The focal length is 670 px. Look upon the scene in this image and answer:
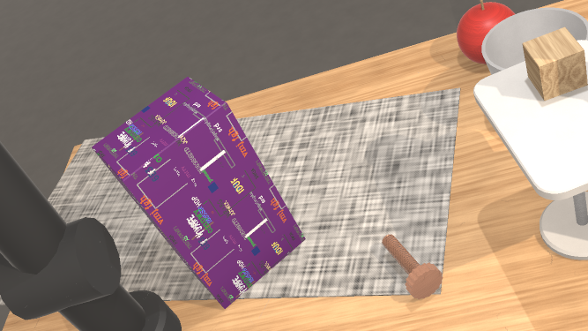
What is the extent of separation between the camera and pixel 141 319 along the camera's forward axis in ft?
1.820

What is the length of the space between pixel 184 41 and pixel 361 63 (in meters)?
1.921

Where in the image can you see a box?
[203, 188]

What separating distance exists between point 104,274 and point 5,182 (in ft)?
0.330

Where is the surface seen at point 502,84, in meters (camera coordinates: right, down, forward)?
(0.147, -0.057, 0.465)

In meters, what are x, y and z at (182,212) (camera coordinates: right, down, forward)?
(-0.085, 0.036, 0.515)

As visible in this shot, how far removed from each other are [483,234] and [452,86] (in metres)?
0.197

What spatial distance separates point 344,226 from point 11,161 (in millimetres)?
277

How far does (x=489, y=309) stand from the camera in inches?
19.13

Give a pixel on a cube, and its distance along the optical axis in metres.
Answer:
(555, 63), 0.419 metres

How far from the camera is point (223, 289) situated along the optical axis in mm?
571

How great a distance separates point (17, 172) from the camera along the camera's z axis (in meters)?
0.461

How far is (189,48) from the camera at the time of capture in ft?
8.316

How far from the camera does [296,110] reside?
0.746 meters

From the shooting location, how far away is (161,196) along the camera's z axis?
0.499 metres

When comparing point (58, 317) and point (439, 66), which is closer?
point (58, 317)

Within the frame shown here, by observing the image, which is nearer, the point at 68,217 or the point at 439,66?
the point at 439,66

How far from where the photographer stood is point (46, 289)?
0.484 metres

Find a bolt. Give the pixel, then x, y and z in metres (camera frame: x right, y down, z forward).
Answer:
(419, 275), at (0.094, 0.082, 0.494)
